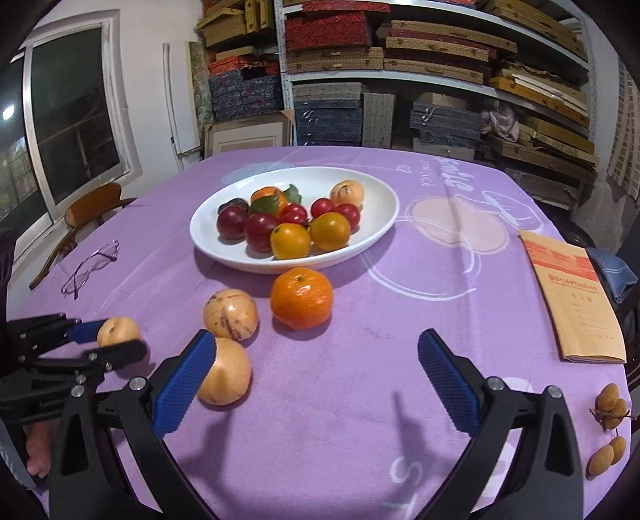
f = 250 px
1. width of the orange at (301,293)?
4.5 centimetres
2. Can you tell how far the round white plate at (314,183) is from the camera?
38.2 centimetres
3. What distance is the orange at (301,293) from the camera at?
16.9 centimetres
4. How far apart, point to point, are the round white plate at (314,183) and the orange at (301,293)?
26.1 centimetres
